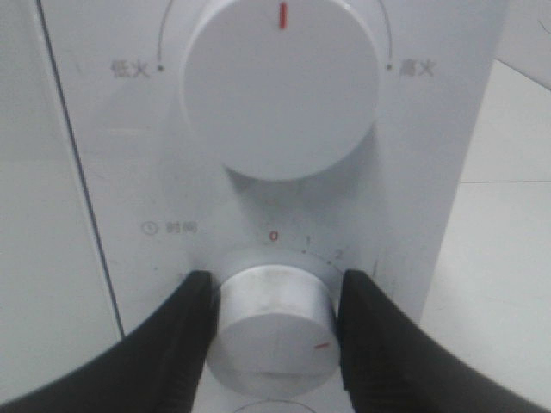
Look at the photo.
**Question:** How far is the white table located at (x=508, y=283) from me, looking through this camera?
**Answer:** About 293 millimeters.

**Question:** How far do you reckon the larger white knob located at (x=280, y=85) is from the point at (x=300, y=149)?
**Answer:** About 13 millimeters.

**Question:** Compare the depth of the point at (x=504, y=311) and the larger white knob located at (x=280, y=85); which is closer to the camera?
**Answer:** The larger white knob located at (x=280, y=85).

